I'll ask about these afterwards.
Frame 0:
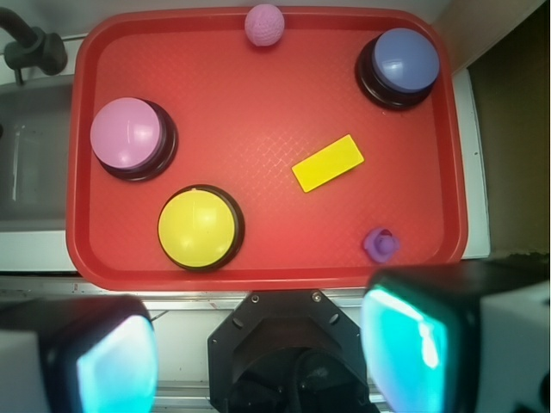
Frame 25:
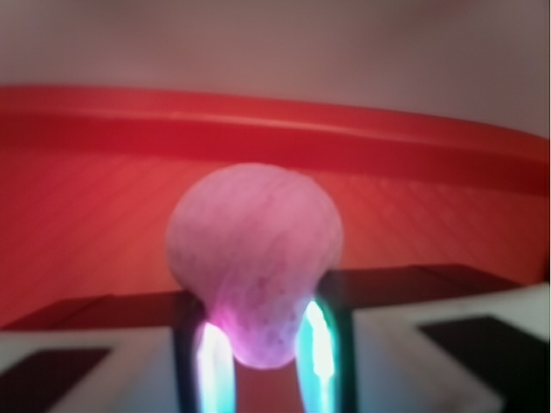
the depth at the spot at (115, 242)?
The camera depth at the spot at (115, 242) is 3.8in.
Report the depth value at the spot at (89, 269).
Looking through the camera, the spot at (89, 269) is about 3.7in away.
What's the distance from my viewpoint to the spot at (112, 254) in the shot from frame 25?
The distance between the lens and the spot at (112, 254) in the shot from frame 25 is 3.8in.
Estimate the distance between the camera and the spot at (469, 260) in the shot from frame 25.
From where the picture was taken, the spot at (469, 260) in the shot from frame 25 is about 4.1in away.
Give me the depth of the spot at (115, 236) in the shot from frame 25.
Along the camera's viewing axis, the spot at (115, 236) in the shot from frame 25 is 3.8in out.
